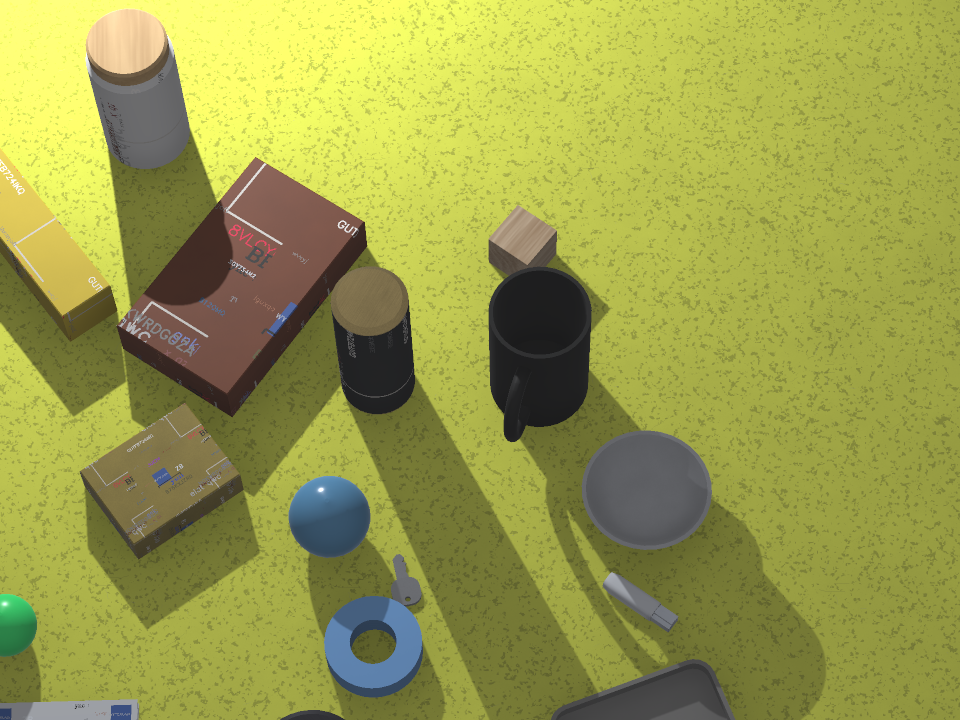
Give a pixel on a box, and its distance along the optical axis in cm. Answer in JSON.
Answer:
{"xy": [161, 480], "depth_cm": 193.5}

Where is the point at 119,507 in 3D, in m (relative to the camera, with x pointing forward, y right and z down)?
(1.926, -0.251, 0.103)

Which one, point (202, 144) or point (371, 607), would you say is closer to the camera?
point (371, 607)

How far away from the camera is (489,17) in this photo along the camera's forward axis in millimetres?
2134

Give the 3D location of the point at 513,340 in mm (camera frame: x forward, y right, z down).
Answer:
(1994, 24, -14)

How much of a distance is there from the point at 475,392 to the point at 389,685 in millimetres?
237

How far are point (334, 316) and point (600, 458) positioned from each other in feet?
0.718

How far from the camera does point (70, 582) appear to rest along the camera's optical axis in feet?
6.338

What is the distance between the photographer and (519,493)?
1.957 metres

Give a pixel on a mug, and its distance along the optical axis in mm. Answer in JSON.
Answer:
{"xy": [540, 328], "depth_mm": 1990}

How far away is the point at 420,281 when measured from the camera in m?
2.033

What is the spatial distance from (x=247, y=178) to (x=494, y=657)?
0.403 metres

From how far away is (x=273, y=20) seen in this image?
7.006ft

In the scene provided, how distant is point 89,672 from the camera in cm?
190.2

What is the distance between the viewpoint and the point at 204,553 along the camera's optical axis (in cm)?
194.0

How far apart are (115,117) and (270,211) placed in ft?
0.431

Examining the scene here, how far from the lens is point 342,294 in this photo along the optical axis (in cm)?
187.8

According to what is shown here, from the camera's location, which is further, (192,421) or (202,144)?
(202,144)
